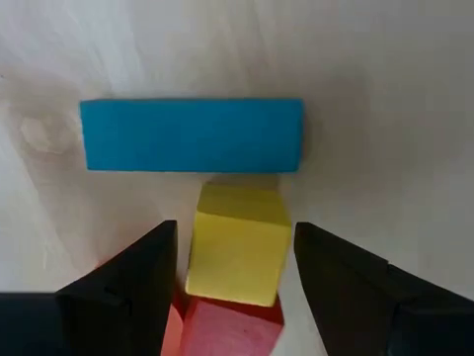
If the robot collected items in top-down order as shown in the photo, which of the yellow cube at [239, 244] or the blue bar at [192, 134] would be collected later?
The yellow cube.
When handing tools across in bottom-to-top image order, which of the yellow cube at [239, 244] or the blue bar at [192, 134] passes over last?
The blue bar.
